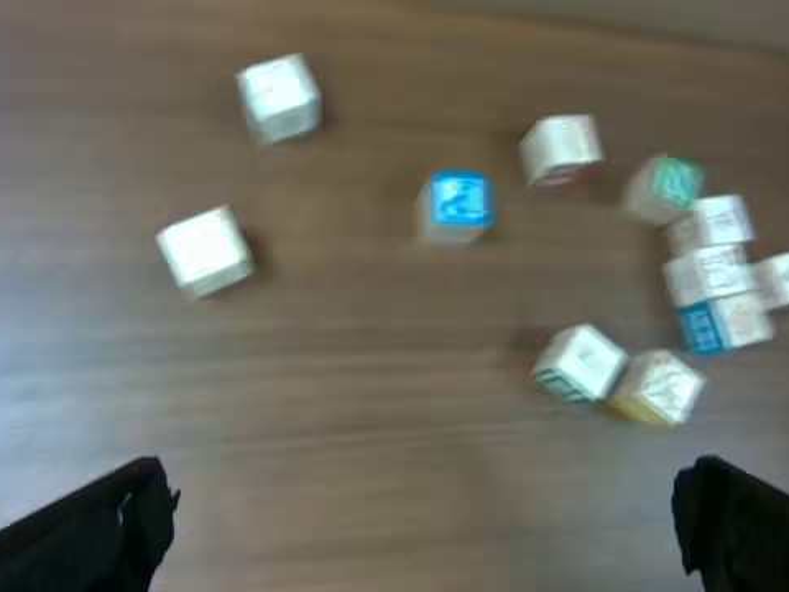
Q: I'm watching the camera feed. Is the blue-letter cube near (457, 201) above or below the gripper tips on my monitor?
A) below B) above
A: B
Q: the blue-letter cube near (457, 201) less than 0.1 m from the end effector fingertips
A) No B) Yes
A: A
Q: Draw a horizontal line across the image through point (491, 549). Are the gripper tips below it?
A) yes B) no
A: B
